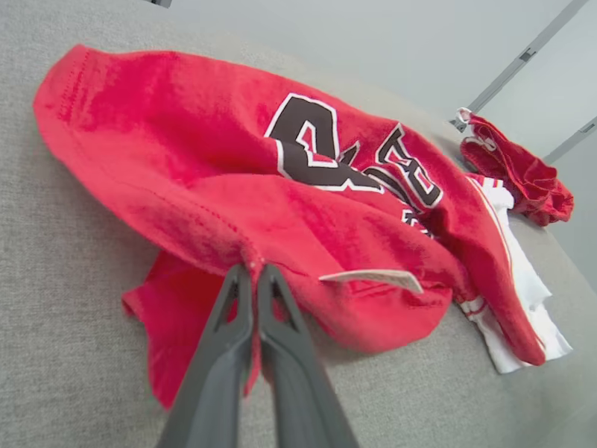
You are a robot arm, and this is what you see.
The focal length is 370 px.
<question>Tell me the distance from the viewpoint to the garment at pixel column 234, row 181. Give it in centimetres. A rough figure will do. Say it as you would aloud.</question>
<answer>eighteen centimetres</answer>
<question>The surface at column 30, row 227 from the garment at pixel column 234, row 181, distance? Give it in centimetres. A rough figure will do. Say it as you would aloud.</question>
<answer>nine centimetres</answer>
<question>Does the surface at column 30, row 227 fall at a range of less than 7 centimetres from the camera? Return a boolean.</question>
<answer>false</answer>
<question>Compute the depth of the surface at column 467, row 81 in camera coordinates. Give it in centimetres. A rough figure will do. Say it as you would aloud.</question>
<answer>one hundred sixteen centimetres</answer>
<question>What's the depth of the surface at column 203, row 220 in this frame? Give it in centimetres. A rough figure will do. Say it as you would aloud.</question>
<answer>thirteen centimetres</answer>
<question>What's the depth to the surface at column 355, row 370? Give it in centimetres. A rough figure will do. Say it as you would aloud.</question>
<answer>twenty centimetres</answer>
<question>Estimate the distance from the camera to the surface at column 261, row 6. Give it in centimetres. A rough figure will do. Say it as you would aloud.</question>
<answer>seventy-five centimetres</answer>
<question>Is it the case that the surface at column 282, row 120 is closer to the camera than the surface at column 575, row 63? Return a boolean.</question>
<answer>true</answer>
